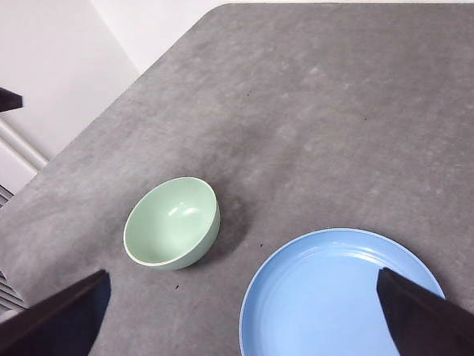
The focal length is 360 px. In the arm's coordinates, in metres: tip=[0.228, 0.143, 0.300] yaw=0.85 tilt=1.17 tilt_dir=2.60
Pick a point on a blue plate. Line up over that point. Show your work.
Blue plate: at (313, 329)
Where the gripper would land: below the picture
Gap right in the picture ≈ -0.034 m
Gap up in the picture ≈ 0.094 m
Picture right, in the arm's axes = (cos(yaw), sin(yaw)) = (cos(0.85), sin(0.85)) = (0.660, 0.751)
Picture up, in the arm's axes = (-sin(yaw), cos(yaw)) = (-0.751, 0.660)
Move = gap right × picture right + gap up × picture up = -0.034 × (0.660, 0.751) + 0.094 × (-0.751, 0.660) = (-0.093, 0.037) m
Goal = tip + move = (0.228, 0.143) + (-0.093, 0.037) = (0.135, 0.180) m
Distance to move = √((-0.093)² + 0.037²) = 0.100 m
Lined up to begin with (within 0.02 m)? 0.100 ≥ 0.02, so no
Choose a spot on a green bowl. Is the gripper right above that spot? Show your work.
Green bowl: at (171, 230)
Where the gripper would land: below the picture
Gap right in the picture ≈ -0.223 m
Gap up in the picture ≈ 0.270 m
Picture right, in the arm's axes = (cos(yaw), sin(yaw)) = (cos(0.85), sin(0.85)) = (0.660, 0.751)
Picture up, in the arm's axes = (-sin(yaw), cos(yaw)) = (-0.751, 0.660)
Move = gap right × picture right + gap up × picture up = -0.223 × (0.660, 0.751) + 0.270 × (-0.751, 0.660) = (-0.350, 0.011) m
Goal = tip + move = (0.228, 0.143) + (-0.350, 0.011) = (-0.122, 0.154) m
Distance to move = √((-0.350)² + 0.011²) = 0.350 m
Lined up (within 0.02 m)? 0.350 ≥ 0.02, so no
